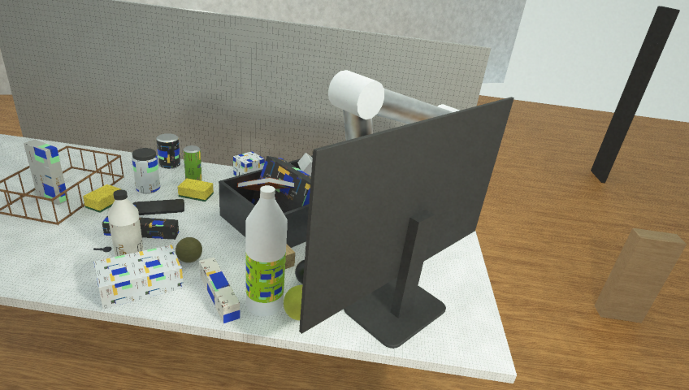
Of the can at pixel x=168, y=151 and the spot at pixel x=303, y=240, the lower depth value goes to the spot at pixel x=303, y=240.
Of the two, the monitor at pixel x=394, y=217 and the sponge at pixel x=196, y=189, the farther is the sponge.
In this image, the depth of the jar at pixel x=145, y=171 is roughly 1.42 m.
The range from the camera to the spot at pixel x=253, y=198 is 1.42 m.
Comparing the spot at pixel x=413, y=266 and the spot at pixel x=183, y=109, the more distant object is the spot at pixel x=183, y=109.
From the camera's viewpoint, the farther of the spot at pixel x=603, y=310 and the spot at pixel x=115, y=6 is the spot at pixel x=603, y=310.
